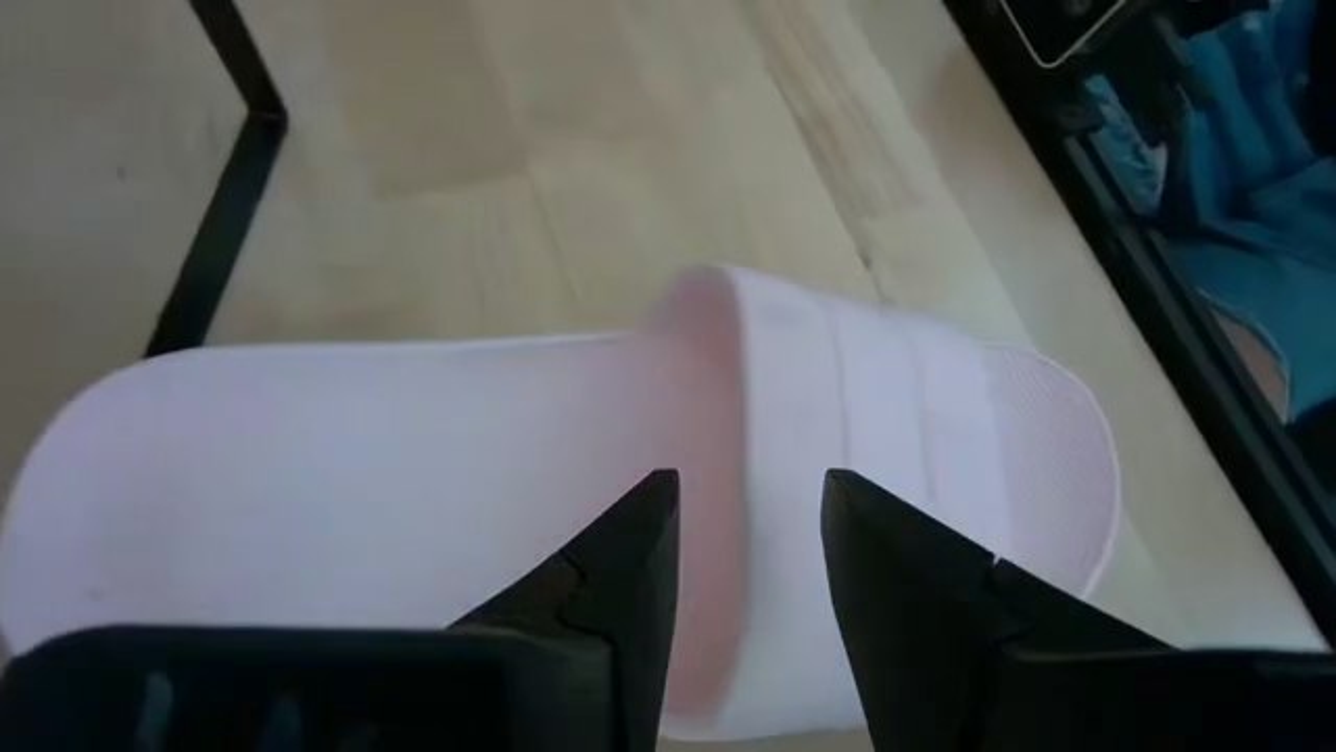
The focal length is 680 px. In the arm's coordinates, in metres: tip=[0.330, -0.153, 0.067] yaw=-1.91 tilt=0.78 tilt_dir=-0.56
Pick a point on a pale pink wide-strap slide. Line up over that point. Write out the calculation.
Pale pink wide-strap slide: pixel (295, 483)
Going straight down, the gripper lands at: (722, 512)
Gap right in the picture: about -0.080 m
Gap up in the picture: about 0.011 m
Picture right, in the arm's axes = (cos(yaw), sin(yaw)) = (cos(-1.91), sin(-1.91)) = (-0.333, -0.943)
Picture up, in the arm's axes = (-sin(yaw), cos(yaw)) = (0.943, -0.333)
Move = gap right * picture right + gap up * picture up = -0.080 * (-0.333, -0.943) + 0.011 * (0.943, -0.333) = (0.037, 0.072) m
Target = tip + move = (0.330, -0.153) + (0.037, 0.072) = (0.367, -0.081) m
Distance to move = sqrt(0.037^2 + 0.072^2) = 0.081 m
Lined up before the move (within 0.02 m)? 0.081 >= 0.02, so no
